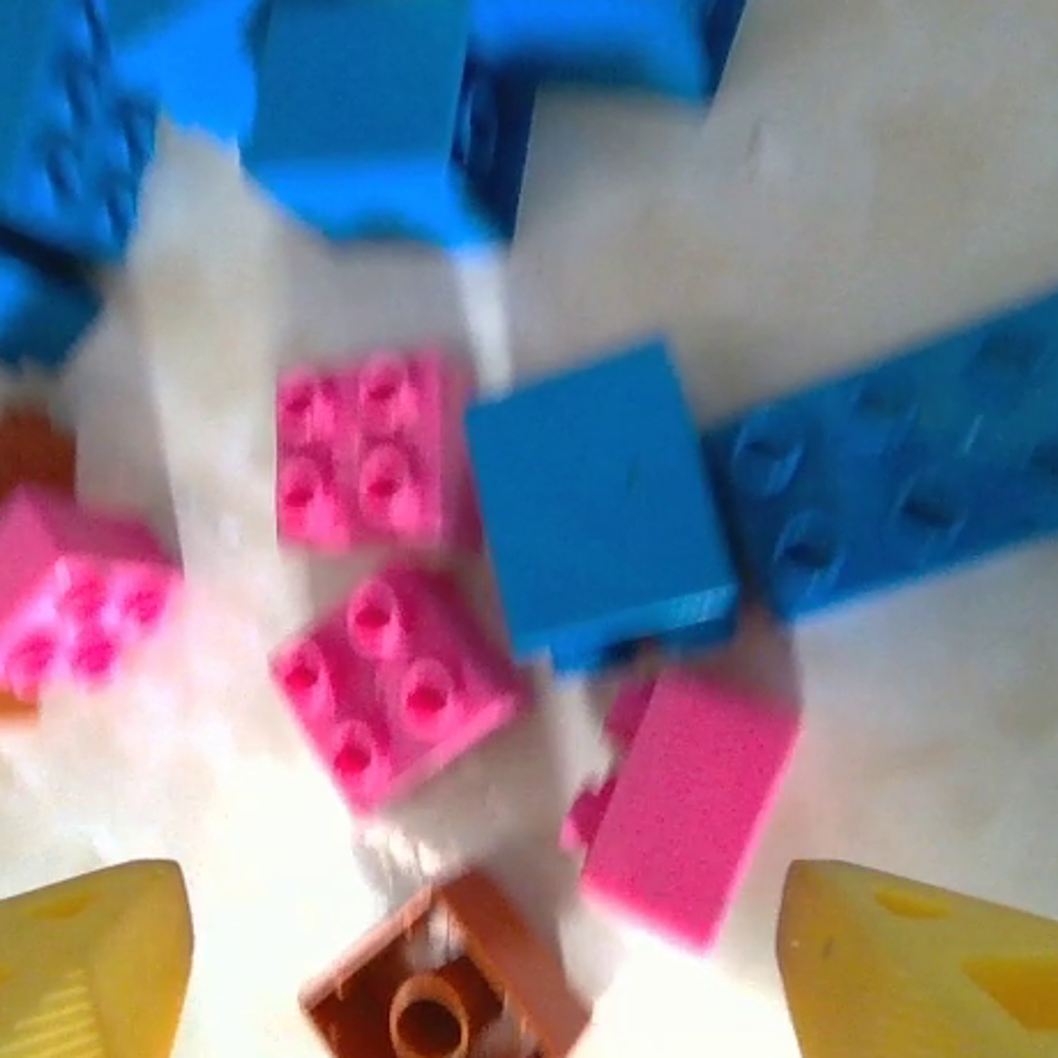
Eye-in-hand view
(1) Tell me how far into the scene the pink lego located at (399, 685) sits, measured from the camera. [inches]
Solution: 5.7 inches
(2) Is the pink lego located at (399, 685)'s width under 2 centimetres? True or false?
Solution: False
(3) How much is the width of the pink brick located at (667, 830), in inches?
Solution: 0.8 inches
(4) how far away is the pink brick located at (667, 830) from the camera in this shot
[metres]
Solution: 0.120 metres
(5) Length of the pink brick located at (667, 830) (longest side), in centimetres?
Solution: 3.2 centimetres
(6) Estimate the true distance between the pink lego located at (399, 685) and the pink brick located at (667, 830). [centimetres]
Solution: 4.8 centimetres
